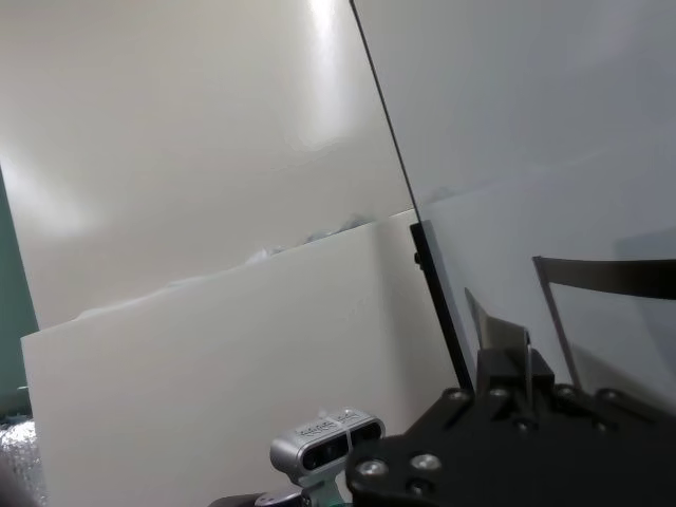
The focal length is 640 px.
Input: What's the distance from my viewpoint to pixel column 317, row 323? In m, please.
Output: 1.10 metres.
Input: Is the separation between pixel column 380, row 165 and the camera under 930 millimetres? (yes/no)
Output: No.
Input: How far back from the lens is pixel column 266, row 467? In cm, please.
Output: 107 centimetres.
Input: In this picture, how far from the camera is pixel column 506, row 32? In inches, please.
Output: 14 inches.
